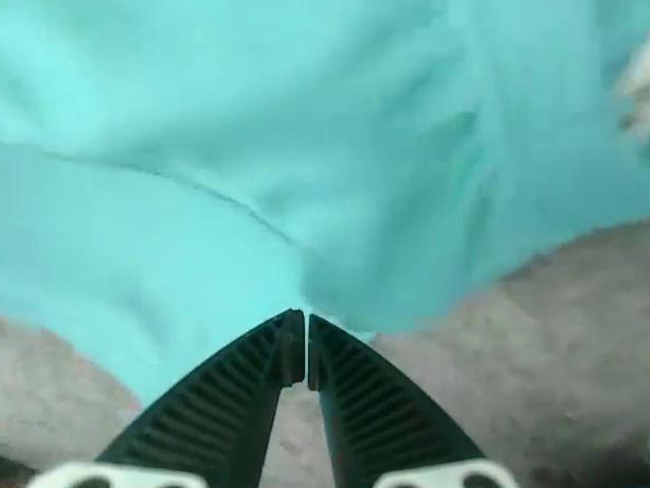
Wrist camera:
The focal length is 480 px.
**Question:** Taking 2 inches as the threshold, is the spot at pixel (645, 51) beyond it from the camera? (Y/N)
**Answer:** Y

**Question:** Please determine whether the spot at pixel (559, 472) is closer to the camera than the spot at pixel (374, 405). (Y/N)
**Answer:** N

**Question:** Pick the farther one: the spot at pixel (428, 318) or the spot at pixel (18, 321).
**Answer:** the spot at pixel (18, 321)

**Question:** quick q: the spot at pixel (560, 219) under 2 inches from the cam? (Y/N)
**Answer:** N

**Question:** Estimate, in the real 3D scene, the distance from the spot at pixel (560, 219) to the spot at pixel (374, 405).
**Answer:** about 2.5 inches

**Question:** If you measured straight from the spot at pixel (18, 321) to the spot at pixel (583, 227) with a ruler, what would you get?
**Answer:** about 7.3 inches

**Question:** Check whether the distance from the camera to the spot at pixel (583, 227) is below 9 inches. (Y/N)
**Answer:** Y

